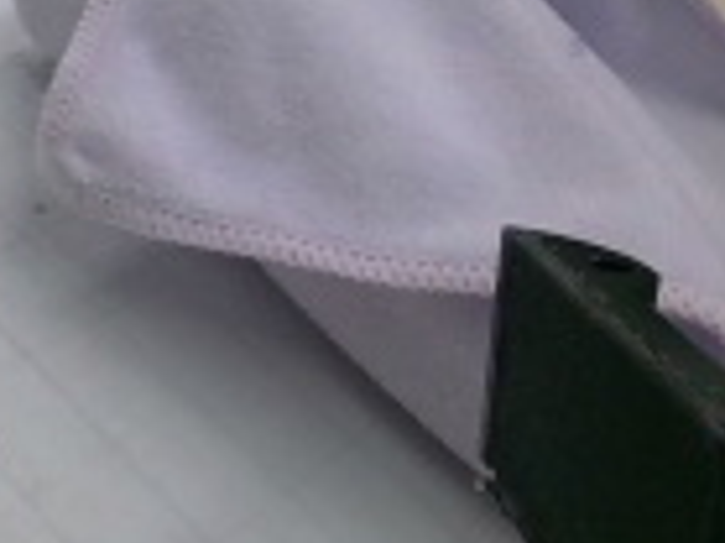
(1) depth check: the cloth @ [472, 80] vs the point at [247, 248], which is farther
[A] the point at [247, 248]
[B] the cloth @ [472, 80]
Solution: B
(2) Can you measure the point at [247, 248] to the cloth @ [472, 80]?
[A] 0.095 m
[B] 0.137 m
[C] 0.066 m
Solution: C
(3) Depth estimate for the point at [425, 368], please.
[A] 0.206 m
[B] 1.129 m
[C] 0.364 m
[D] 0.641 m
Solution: A
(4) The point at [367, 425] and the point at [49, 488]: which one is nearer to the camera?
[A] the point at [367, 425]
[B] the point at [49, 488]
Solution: B
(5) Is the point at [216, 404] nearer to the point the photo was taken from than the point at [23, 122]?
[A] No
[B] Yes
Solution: B
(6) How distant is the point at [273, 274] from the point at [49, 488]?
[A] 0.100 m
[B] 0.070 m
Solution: B
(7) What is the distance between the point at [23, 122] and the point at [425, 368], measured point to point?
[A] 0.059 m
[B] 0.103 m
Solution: B
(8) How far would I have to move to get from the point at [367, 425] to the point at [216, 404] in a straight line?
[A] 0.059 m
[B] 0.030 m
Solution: B
